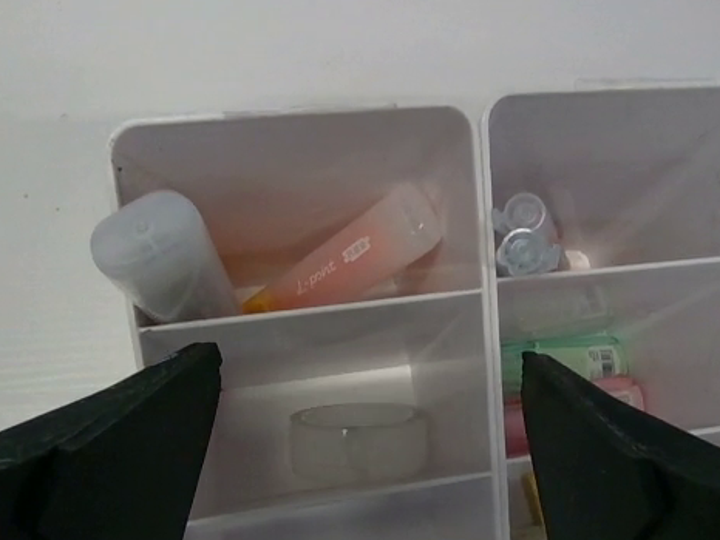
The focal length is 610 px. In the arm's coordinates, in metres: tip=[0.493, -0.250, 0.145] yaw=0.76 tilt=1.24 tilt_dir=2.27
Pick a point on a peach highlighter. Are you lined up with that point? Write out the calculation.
Peach highlighter: at (345, 264)
Going straight down, the gripper lands at: (333, 426)
Error right in the picture: about -0.003 m
Error up in the picture: about 0.047 m
Picture right, in the arm's axes = (cos(yaw), sin(yaw)) = (cos(0.76), sin(0.76)) = (0.725, 0.689)
Picture up, in the arm's axes = (-sin(yaw), cos(yaw)) = (-0.689, 0.725)
Move = error right * picture right + error up * picture up = -0.003 * (0.725, 0.689) + 0.047 * (-0.689, 0.725) = (-0.035, 0.032) m
Goal = tip + move = (0.493, -0.250) + (-0.035, 0.032) = (0.458, -0.218) m
Length of the move = sqrt((-0.035)^2 + 0.032^2) = 0.047 m
Lined up (within 0.02 m)? 0.047 >= 0.02, so no
